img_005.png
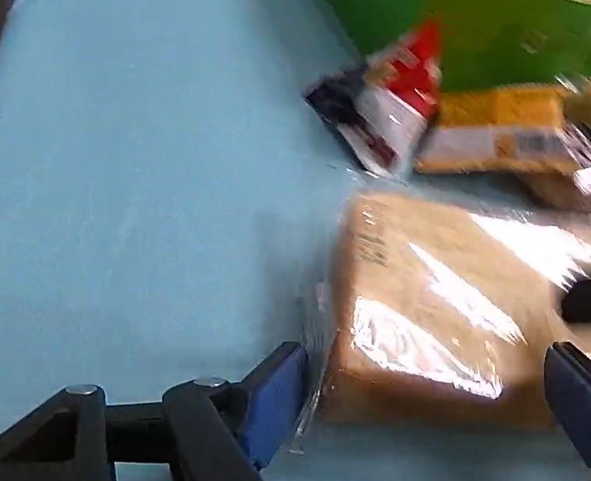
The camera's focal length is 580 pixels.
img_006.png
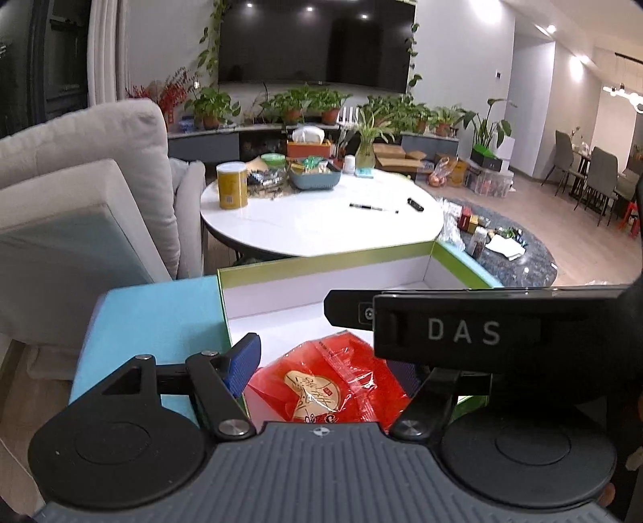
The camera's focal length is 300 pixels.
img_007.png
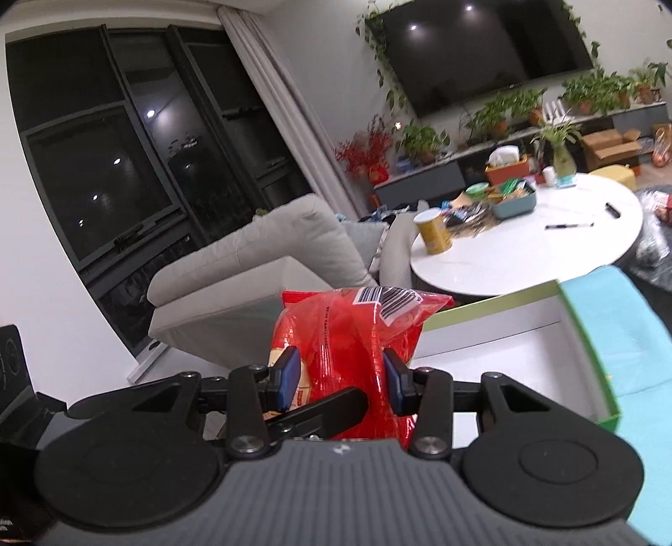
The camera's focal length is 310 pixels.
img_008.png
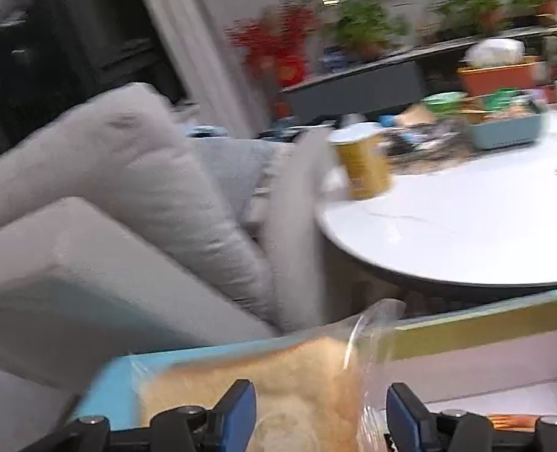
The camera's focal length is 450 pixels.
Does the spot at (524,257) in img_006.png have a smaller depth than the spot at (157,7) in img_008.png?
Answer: Yes.
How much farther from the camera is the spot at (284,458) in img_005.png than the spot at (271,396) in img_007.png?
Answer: 2.3 in.
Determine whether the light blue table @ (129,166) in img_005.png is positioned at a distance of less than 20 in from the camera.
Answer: Yes.
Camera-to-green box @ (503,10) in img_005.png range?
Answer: 10.1 in.
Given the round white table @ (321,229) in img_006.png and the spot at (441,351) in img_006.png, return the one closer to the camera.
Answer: The spot at (441,351) in img_006.png.
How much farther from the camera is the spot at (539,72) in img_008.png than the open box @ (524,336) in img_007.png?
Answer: 21.1 in.
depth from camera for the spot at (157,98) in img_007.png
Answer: 53.7 in.
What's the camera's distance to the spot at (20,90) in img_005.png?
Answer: 9.1 in.
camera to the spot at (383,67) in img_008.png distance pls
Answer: 79.5 in.
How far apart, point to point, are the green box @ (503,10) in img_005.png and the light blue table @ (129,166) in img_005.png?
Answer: 7.4 in.
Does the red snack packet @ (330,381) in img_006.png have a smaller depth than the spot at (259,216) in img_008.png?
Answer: Yes.
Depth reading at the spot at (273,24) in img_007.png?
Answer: 78.2 in.
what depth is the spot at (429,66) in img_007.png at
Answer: 72.4 in.
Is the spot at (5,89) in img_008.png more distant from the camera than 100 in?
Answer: No.
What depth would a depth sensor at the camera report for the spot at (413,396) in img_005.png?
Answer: 5.3 in.
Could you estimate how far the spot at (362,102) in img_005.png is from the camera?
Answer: 9.5 in.
